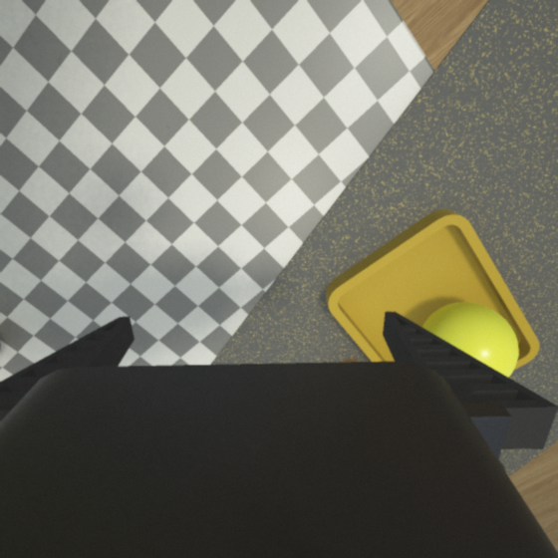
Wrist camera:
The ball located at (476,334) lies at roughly 25 centimeters from the camera.
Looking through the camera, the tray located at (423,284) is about 29 centimeters away.
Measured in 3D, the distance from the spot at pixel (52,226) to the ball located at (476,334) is 32 centimeters.
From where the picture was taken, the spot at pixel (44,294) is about 30 centimeters away.
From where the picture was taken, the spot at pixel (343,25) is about 22 centimeters away.
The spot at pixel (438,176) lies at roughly 26 centimeters from the camera.
